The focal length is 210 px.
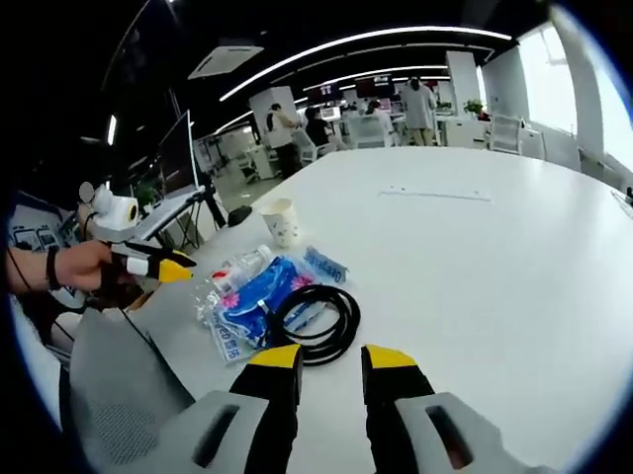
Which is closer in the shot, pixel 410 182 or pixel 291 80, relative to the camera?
pixel 410 182

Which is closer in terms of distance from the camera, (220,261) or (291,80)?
(220,261)

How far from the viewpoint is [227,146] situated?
4236 mm

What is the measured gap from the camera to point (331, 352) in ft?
0.675

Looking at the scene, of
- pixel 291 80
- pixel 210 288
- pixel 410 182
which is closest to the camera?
pixel 210 288

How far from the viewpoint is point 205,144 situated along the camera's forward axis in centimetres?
408.2

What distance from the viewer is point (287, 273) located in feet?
0.949

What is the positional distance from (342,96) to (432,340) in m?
3.837

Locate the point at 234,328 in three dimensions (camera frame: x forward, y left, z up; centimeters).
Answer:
(23.0, 11.6, -10.2)

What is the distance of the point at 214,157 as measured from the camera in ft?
14.036

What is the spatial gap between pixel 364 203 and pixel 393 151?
577mm

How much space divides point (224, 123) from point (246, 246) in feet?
17.971

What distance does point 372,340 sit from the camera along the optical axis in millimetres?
215

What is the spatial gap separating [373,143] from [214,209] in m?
2.396

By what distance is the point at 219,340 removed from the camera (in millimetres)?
232

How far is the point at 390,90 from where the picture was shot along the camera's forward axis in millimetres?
2402

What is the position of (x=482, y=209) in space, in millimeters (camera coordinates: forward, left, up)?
(356, -334, 81)
